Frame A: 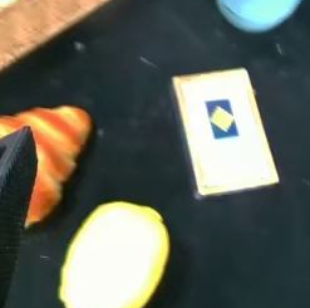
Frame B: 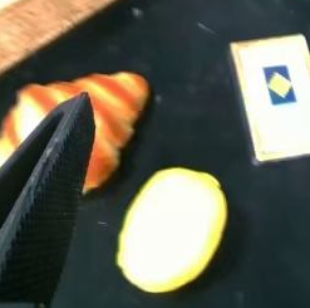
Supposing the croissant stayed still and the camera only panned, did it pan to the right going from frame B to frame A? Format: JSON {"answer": "yes"}
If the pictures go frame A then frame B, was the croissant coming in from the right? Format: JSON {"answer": "no"}
